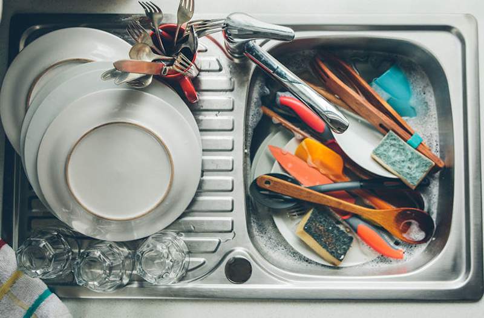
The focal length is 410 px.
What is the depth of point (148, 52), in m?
0.525
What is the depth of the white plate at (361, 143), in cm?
69.0
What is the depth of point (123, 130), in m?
0.548
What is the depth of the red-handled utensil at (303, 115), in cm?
68.3
